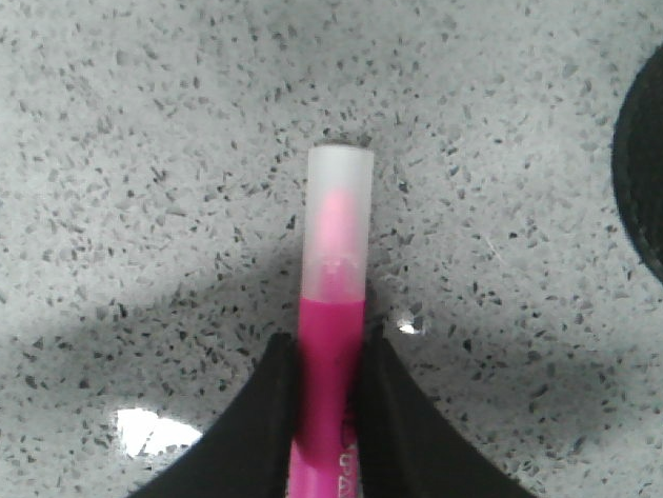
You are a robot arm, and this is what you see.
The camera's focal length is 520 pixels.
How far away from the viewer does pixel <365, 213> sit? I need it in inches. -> I'd estimate 4.3 inches.
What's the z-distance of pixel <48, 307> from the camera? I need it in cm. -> Approximately 12.5 centimetres.
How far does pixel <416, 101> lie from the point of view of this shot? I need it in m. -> Roughly 0.127 metres from the viewpoint.
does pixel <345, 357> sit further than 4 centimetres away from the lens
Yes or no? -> Yes.
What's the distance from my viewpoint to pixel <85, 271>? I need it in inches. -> Its depth is about 4.9 inches.
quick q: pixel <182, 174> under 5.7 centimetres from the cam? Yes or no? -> No.
